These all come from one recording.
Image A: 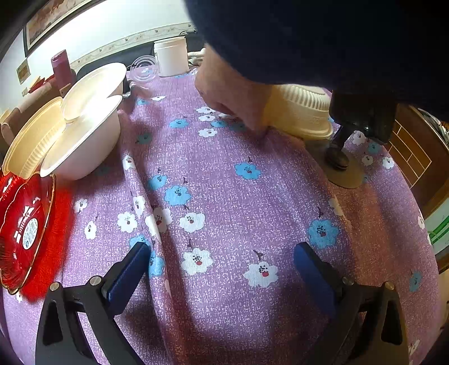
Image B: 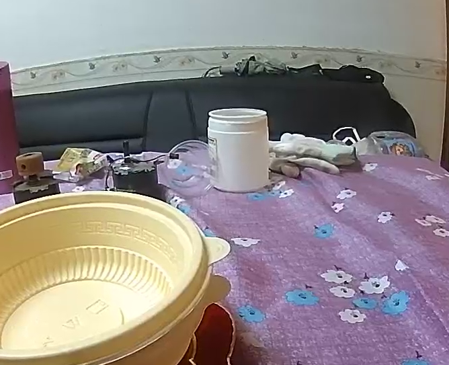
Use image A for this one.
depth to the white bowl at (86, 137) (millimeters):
103
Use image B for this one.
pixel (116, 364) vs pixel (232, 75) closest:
pixel (116, 364)
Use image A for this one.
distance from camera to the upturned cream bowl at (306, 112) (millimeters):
141
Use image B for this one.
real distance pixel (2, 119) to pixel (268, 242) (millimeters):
473
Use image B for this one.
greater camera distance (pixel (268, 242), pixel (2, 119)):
pixel (2, 119)
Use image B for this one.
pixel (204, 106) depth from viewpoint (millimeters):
1570
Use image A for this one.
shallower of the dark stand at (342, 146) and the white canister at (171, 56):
dark stand
